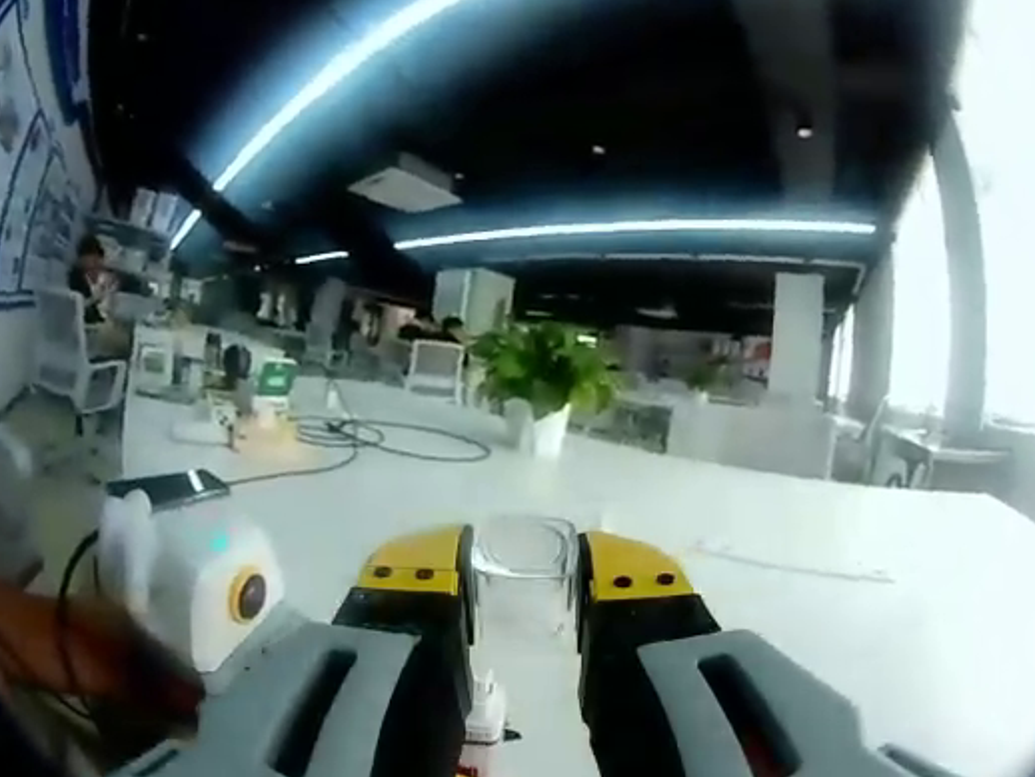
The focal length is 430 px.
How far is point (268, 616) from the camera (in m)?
0.135
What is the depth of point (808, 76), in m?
1.751
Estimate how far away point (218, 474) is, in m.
0.436
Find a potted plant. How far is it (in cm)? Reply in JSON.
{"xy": [542, 374], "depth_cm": 90.4}
